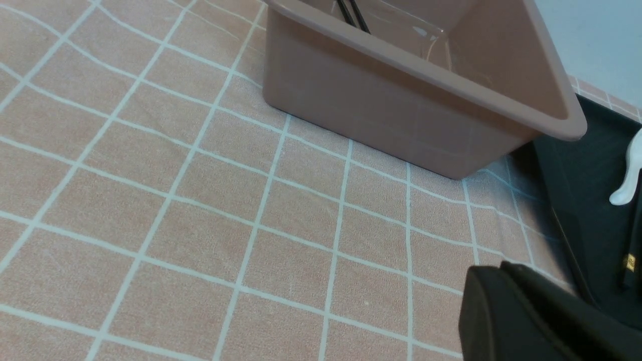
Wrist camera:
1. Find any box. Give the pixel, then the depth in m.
column 381, row 116, 0.293 m
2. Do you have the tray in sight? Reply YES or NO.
YES
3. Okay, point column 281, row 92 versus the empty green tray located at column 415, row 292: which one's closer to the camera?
empty green tray not visible
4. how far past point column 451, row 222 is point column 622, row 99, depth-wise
0.269 m
